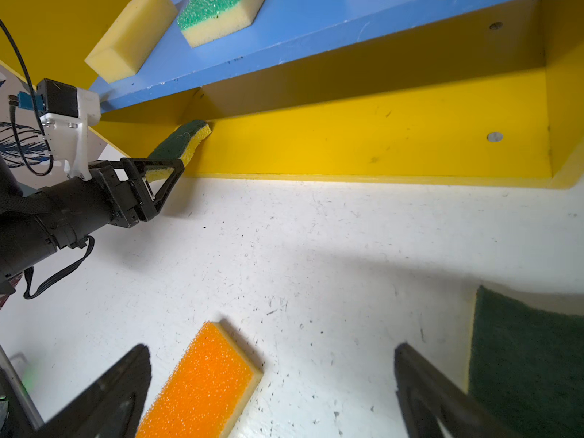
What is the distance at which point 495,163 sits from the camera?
0.200 metres

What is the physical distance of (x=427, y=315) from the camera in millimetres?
185

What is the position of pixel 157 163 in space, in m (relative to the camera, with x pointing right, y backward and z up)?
(-0.161, -0.281, 0.062)

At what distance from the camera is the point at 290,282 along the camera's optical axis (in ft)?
0.778

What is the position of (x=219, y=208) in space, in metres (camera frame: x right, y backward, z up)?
(-0.096, -0.320, 0.013)

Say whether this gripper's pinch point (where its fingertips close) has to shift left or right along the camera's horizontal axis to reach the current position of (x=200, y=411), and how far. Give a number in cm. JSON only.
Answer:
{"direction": "left", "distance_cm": 6.6}

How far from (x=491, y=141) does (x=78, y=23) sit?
0.490m

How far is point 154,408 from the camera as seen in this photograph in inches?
8.38

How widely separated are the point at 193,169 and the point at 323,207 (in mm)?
221

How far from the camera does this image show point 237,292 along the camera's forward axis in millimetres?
255

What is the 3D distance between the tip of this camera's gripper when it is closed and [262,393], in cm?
14.1

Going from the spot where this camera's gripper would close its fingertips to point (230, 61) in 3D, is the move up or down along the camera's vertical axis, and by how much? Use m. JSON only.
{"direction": "up", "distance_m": 0.151}

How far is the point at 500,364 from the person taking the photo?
0.475ft

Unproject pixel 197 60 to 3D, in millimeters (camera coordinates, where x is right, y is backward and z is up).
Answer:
(-76, -190, 119)

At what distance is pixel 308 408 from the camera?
18.9cm

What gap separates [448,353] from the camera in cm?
17.2

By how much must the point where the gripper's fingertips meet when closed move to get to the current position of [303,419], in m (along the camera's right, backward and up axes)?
(0.017, -0.092, -0.090)

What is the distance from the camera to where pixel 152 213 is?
265 mm

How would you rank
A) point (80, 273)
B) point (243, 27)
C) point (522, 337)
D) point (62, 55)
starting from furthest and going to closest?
1. point (80, 273)
2. point (62, 55)
3. point (243, 27)
4. point (522, 337)

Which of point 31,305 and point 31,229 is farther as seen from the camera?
point 31,305

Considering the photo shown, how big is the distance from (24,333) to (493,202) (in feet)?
2.186

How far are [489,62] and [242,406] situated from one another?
35.5cm

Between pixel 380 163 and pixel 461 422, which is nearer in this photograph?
pixel 461 422

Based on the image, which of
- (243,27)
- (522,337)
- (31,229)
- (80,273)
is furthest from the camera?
(80,273)

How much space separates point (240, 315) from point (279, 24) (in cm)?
22.8

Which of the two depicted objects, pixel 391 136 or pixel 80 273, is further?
pixel 80 273

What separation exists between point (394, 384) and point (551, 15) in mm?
300
